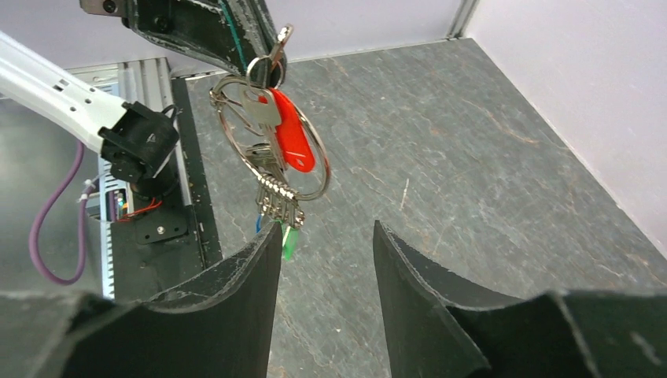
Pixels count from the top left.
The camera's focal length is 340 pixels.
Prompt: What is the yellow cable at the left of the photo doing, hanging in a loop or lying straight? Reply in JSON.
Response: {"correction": "the cable is purple, not yellow", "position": "hanging in a loop"}

Prompt: Find the distance between pixel (x=354, y=54) and the camera. Give it in cm.
Response: 77.0 cm

Prompt: Which is farther out, pixel (x=426, y=183) or the point at pixel (x=293, y=134)?
Response: Pixel (x=426, y=183)

Prompt: how far the point at pixel (x=293, y=134) from pixel (x=354, y=54)
Give it in cm.
Response: 67.6 cm

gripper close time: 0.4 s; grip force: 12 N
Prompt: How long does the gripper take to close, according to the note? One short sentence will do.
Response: The gripper close time is 0.4 s.

Prompt: Does pixel (x=329, y=292) lie farther from the camera than pixel (x=317, y=106)?
Response: Nope

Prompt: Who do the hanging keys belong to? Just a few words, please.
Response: Can't tell from the photo.

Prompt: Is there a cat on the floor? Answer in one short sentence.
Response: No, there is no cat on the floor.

